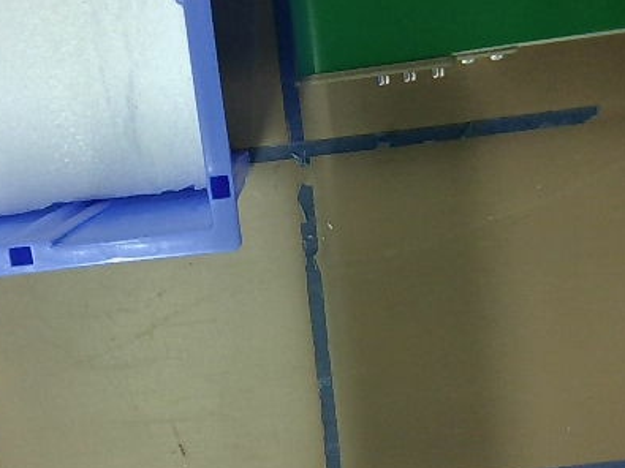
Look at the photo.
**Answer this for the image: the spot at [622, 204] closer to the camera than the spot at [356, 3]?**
No.

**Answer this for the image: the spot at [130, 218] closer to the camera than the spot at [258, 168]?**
Yes.

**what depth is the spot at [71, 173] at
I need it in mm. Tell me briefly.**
About 416 millimeters from the camera.

